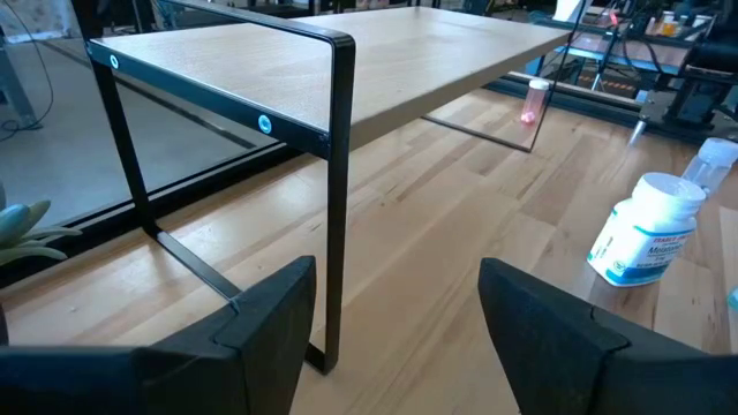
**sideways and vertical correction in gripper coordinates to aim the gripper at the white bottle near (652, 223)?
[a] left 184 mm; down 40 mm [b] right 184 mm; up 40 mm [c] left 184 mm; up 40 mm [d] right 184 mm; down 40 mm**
d

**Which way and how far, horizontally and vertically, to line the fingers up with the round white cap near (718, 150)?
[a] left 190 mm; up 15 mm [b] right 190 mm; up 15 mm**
b

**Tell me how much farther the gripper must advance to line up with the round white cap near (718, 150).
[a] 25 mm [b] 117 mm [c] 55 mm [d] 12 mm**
b

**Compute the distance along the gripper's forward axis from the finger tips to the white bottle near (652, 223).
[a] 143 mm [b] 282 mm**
a

